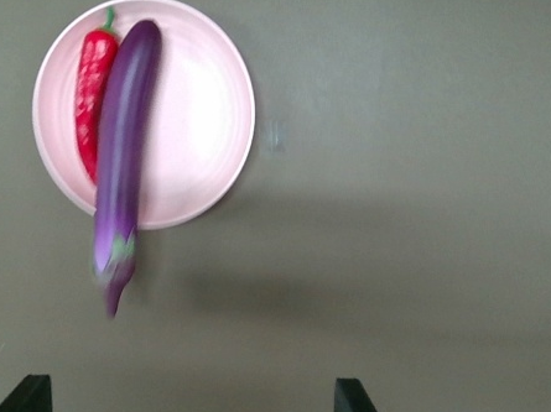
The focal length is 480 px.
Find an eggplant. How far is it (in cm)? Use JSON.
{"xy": [135, 69], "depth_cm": 39.4}
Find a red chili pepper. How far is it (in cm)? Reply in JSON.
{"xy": [99, 48], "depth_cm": 40.6}
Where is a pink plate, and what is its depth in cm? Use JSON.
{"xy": [201, 129], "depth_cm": 43.1}
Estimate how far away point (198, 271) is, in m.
0.455
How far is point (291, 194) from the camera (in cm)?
43.4
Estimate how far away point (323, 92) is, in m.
0.417
